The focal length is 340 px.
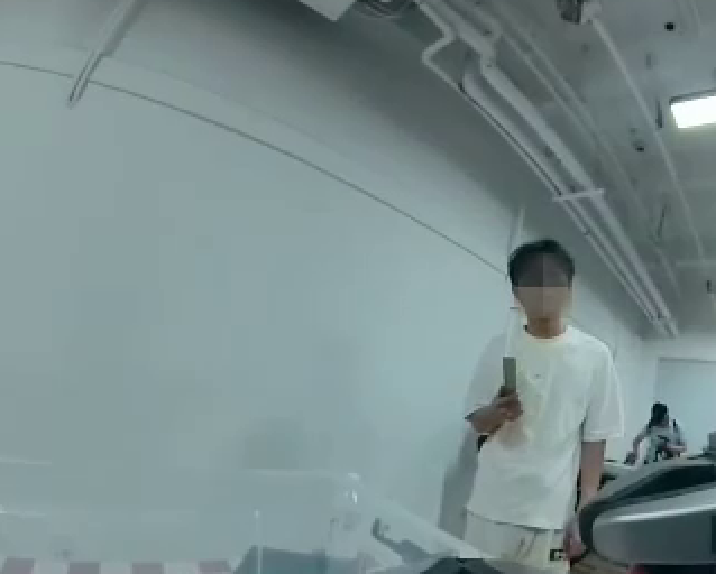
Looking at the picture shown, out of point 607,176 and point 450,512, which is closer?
point 450,512

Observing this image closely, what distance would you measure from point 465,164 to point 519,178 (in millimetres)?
639

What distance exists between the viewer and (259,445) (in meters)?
1.43

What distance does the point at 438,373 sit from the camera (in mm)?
1965

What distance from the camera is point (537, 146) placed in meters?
1.97

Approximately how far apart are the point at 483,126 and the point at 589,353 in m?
2.10

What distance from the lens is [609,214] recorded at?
2176 millimetres

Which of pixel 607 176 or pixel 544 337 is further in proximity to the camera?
pixel 607 176

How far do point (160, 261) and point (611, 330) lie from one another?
4324 mm

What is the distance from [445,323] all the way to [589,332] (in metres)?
2.11

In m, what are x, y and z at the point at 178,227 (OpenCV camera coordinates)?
(-0.721, -0.262, 1.416)

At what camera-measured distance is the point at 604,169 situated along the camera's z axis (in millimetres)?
2692

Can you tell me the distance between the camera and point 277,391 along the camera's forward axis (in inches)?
59.37

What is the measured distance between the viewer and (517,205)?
255.4 centimetres

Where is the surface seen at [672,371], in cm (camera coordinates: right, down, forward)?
(438.7, 91.0, 340.6)

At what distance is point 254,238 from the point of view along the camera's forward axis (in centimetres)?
156.6

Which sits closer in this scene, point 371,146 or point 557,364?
point 557,364
